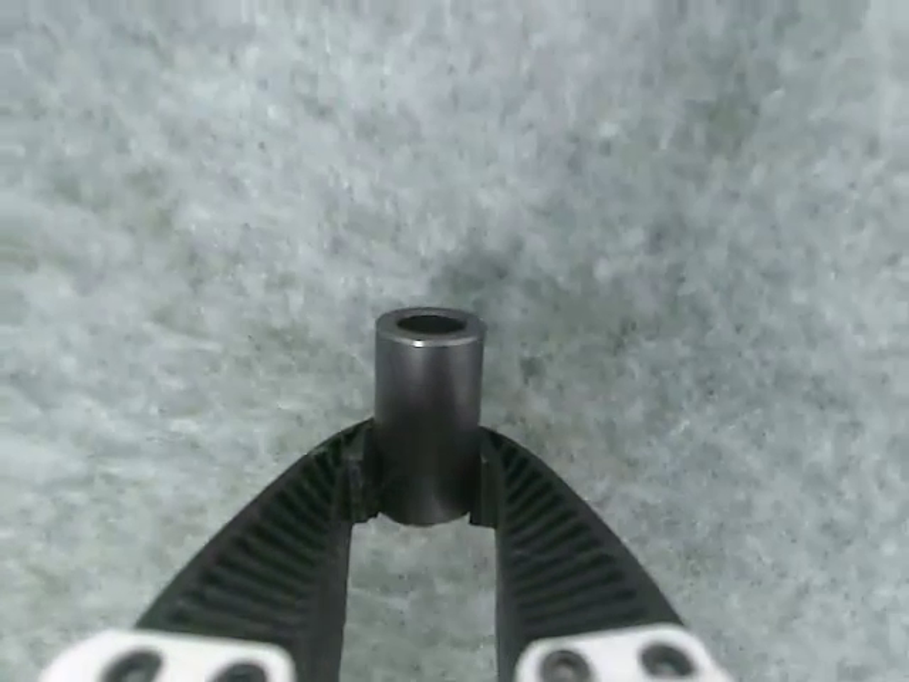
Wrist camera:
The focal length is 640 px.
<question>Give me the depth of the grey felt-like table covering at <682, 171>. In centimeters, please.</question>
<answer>13 cm</answer>
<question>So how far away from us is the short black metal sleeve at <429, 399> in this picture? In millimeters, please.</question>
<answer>111 mm</answer>
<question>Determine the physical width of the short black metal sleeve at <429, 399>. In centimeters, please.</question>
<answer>2 cm</answer>
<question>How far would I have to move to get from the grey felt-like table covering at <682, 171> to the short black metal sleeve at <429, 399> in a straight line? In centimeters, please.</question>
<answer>7 cm</answer>
